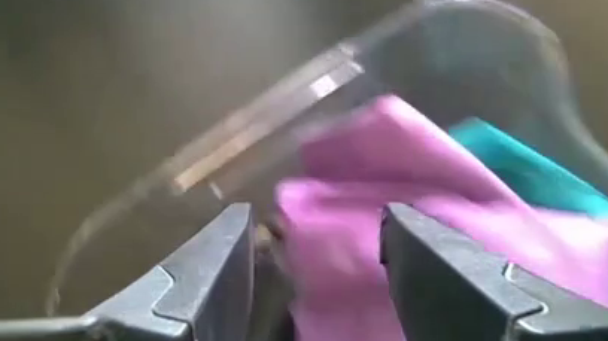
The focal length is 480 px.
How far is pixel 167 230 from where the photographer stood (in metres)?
0.241

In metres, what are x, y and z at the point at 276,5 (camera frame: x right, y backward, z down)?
(-0.016, -0.269, -0.094)

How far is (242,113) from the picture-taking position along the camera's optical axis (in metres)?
0.254

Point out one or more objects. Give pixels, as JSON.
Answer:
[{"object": "purple towel", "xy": [342, 261]}]

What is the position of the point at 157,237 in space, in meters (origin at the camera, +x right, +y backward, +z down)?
(-0.073, -0.240, 0.033)

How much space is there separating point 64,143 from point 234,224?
202mm

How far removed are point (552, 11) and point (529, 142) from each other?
77mm

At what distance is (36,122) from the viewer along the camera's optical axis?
10.17 inches

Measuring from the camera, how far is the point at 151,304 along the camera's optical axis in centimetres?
6.2

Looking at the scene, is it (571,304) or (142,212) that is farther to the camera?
(142,212)

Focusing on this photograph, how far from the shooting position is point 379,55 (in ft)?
0.847

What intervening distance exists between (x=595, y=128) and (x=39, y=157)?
28.7 centimetres

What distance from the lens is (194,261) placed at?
0.075 meters

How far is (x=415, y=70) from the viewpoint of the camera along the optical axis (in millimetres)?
255

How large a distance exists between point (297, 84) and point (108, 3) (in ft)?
0.414

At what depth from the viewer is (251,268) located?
0.097 m

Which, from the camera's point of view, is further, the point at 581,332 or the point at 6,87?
the point at 6,87
